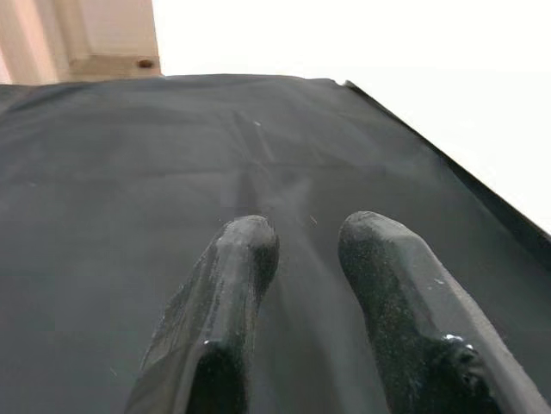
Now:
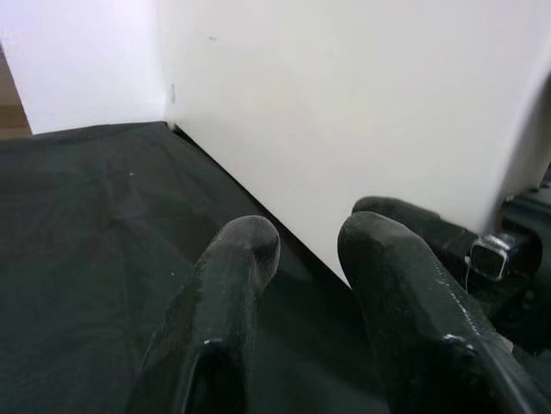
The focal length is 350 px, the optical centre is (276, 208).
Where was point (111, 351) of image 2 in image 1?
hidden
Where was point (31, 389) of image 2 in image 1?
hidden
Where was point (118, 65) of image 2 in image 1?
[249, 14]
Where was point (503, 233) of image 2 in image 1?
out of view
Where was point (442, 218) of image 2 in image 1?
out of view
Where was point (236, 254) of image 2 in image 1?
on the gripper
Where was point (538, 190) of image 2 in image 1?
out of view
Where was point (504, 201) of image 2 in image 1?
out of view
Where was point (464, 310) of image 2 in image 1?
on the gripper
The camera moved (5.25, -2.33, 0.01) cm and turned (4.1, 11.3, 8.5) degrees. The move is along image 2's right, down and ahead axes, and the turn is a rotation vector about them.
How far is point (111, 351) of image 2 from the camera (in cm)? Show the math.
In image 1: hidden, so can't triangulate
Estimated depth ≈ 17.8 cm
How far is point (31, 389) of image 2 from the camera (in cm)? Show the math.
In image 1: hidden, so can't triangulate
Estimated depth ≈ 15.9 cm
